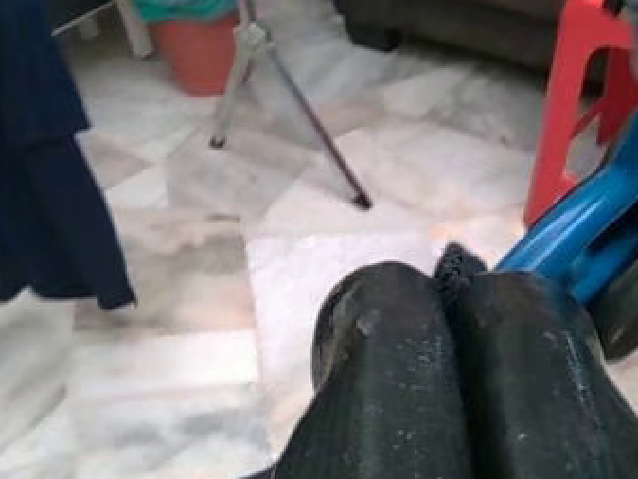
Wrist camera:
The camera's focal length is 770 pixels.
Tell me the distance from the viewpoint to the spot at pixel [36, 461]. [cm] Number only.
115.4
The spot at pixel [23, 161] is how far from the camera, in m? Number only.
1.034
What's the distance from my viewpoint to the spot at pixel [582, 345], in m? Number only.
0.071
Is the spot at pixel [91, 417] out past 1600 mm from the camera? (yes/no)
No
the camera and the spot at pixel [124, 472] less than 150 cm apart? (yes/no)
Yes
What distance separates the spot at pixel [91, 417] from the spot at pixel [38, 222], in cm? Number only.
30.5
